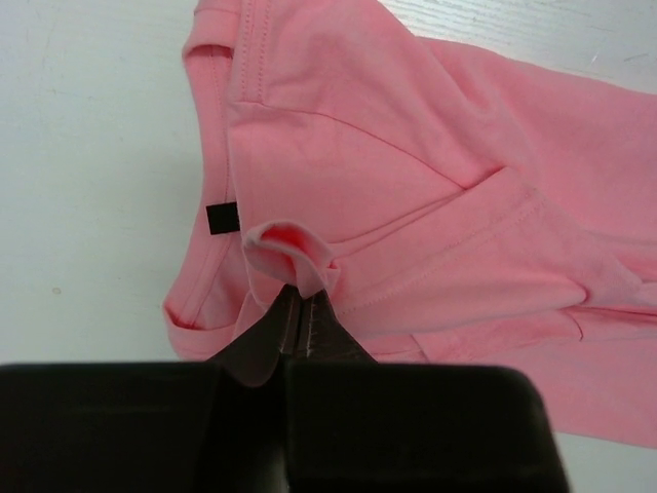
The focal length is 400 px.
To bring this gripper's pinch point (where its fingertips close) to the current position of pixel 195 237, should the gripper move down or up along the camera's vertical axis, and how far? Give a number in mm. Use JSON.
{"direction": "up", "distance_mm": 24}

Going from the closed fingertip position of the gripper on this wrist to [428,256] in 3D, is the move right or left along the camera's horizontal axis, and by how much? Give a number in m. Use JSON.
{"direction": "right", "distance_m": 0.063}

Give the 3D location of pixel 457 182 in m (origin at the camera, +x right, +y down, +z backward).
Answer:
(0.070, -0.035, -0.207)

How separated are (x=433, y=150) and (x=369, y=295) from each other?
81 mm

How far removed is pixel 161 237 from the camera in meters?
0.23

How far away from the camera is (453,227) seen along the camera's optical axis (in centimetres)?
21.2

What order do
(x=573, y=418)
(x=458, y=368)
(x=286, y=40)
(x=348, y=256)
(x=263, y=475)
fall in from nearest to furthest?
(x=458, y=368) → (x=263, y=475) → (x=286, y=40) → (x=348, y=256) → (x=573, y=418)

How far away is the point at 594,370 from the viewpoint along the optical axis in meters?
0.25

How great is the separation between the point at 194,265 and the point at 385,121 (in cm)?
12.8

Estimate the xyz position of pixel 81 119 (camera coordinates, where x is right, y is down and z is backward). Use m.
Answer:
(-0.122, -0.067, -0.204)

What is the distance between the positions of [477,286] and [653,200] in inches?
4.05

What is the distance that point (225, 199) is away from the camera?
21.3cm

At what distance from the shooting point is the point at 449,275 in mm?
216

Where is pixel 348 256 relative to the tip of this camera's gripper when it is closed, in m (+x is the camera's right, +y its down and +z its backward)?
(0.020, -0.014, -0.066)

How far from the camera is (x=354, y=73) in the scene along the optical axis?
18.6cm

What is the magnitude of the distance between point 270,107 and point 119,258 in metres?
0.12

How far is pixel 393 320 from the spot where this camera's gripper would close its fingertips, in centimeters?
8.8

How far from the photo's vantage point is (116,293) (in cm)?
23.9

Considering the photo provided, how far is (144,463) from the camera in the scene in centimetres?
2.9

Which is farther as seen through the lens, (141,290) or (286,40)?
(141,290)

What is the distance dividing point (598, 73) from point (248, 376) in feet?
0.72

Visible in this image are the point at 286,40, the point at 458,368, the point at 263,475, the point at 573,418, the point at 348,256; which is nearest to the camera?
the point at 458,368

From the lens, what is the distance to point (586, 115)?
194 mm

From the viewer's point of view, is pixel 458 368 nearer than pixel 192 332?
Yes

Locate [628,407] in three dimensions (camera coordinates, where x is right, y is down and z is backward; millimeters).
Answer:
(200, 102, -258)

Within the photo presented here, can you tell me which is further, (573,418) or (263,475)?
(573,418)

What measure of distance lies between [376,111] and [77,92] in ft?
0.49
